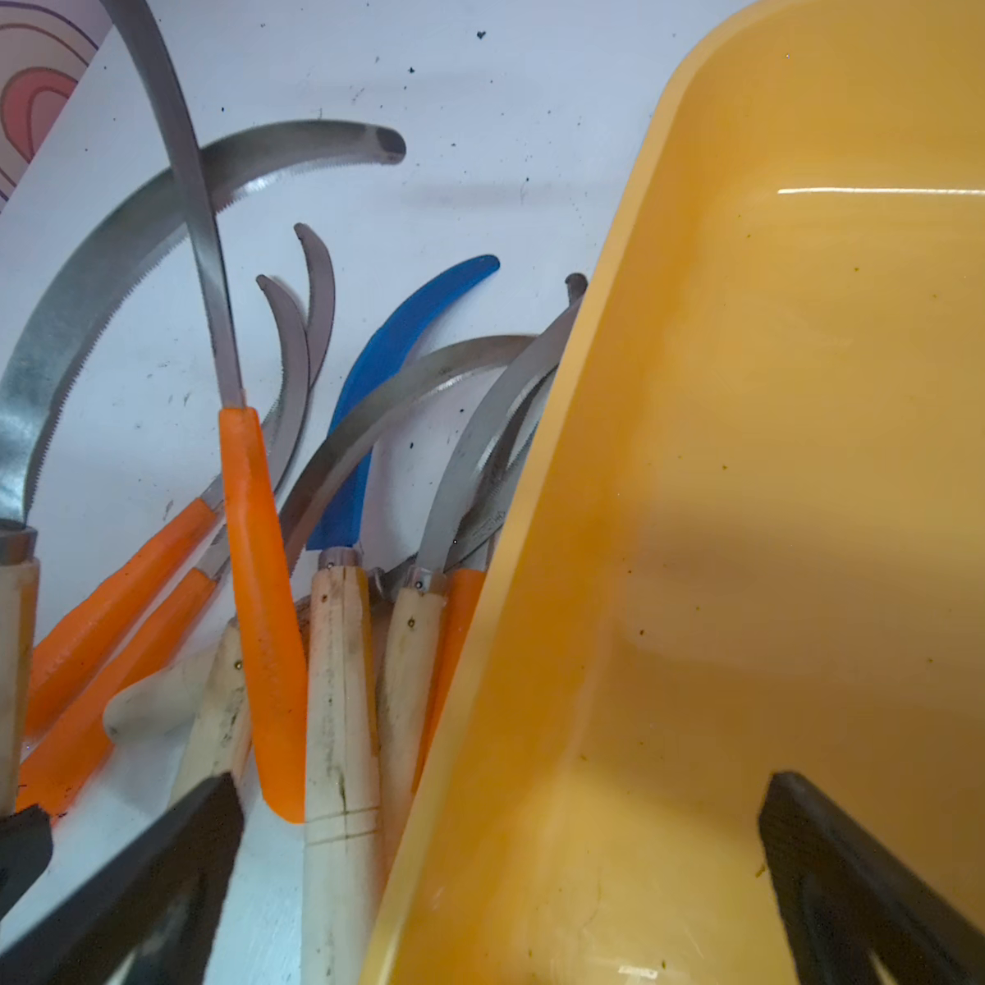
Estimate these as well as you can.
<question>Which statement about distance from the camera is true: the blue blade seen at 387,350 is nearer or the orange-handled sickle seen at 266,607 is nearer?</question>
<answer>The orange-handled sickle is nearer</answer>
<question>Assuming identical actual sizes, which would cover fewer pixels: the blue blade seen at 387,350 or the orange-handled sickle seen at 266,607?</question>
<answer>The blue blade</answer>
<question>To grab the orange-handled sickle seen at 266,607, should the gripper head left or right in the camera's view?</question>
<answer>Left</answer>
<question>With pixel rows counted downward from the top edge, which has the larger row number, the blue blade seen at 387,350 or the orange-handled sickle seen at 266,607?</question>
<answer>The orange-handled sickle</answer>
<question>The yellow tray seen at 912,545 would fall on which page of a book spread, right or left, if the image is printed as-is?</question>
<answer>Right</answer>
